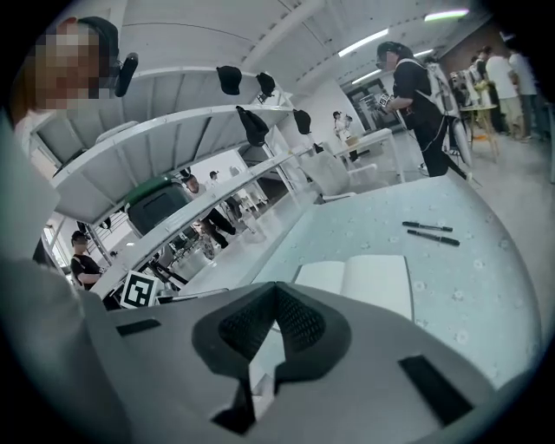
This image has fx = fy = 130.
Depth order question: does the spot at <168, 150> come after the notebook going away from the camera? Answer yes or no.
yes
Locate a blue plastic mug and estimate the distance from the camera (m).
This photo doesn't show any blue plastic mug.
